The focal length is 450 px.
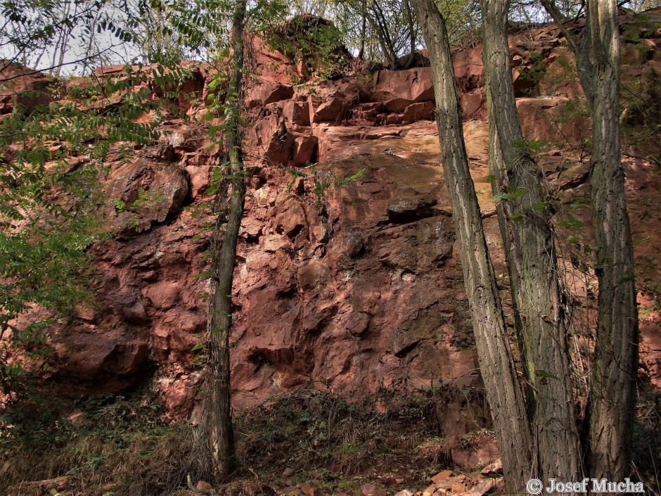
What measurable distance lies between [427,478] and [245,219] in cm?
625

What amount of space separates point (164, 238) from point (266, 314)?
296 cm

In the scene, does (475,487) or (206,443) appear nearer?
(475,487)

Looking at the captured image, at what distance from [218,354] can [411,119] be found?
7451 mm

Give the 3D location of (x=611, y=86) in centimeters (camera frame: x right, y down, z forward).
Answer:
(293, -168, 471)

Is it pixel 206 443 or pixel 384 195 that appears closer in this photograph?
pixel 206 443

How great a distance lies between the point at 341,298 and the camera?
798 cm

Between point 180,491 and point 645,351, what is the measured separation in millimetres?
6337

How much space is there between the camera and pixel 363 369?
7270 millimetres

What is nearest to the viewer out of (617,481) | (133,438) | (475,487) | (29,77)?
(617,481)

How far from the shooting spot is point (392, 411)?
6426 mm

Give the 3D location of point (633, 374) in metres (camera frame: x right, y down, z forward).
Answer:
(2.71, 1.13, 4.04)

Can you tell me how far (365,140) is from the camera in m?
10.2

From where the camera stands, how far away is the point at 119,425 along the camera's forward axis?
25.5 ft

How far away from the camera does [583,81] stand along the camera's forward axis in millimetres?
5070

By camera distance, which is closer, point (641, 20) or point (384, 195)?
point (641, 20)

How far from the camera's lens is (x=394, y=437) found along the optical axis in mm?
5969

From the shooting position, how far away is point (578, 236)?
4371mm

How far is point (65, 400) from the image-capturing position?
318 inches

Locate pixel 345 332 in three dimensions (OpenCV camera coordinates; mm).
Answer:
(257, 1432, 7668)

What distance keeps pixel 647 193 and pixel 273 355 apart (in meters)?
6.96

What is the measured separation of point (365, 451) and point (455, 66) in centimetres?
901

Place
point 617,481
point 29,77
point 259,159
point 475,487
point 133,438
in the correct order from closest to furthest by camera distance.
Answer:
point 617,481
point 475,487
point 133,438
point 259,159
point 29,77
